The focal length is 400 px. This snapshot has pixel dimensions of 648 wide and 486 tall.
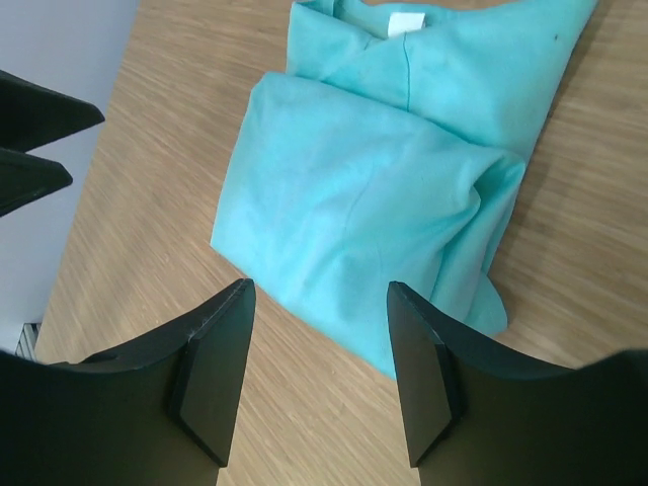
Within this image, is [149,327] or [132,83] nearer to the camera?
[149,327]

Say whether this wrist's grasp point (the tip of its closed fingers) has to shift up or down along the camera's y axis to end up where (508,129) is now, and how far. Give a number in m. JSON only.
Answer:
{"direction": "up", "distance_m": 0.075}

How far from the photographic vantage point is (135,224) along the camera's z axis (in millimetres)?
520

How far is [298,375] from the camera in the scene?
304 millimetres

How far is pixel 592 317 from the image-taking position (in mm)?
186

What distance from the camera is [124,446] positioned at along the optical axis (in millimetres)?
61

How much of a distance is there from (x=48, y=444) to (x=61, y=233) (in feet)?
2.786

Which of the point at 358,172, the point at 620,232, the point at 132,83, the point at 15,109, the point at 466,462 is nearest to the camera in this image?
the point at 466,462

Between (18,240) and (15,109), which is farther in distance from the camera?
(18,240)

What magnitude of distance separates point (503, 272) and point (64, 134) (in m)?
0.303

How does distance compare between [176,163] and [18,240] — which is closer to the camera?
[176,163]

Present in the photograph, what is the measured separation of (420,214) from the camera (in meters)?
0.198

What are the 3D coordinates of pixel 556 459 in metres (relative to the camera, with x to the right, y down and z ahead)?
(0.028, 0.026, 0.047)

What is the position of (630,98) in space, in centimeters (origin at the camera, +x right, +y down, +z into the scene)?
(14.5, -6.8, 18.7)

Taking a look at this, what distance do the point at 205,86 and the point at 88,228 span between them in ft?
1.122

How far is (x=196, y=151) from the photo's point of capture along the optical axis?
437 millimetres

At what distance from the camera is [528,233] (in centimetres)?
20.9

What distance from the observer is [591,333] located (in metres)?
0.186

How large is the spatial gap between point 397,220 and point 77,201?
29.01 inches

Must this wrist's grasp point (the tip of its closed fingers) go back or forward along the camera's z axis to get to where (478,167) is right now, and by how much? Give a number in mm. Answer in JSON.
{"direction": "forward", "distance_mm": 33}

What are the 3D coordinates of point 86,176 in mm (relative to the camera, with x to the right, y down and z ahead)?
(-403, -111, 663)

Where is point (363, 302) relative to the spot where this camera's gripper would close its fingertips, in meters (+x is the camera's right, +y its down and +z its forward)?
(0.023, 0.013, 0.060)

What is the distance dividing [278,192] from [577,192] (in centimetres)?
17.8

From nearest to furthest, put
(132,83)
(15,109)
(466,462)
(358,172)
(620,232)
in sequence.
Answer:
(466,462)
(620,232)
(358,172)
(15,109)
(132,83)

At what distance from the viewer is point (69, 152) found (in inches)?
26.95

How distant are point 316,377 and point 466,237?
0.518ft

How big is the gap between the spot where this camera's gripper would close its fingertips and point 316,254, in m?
0.087
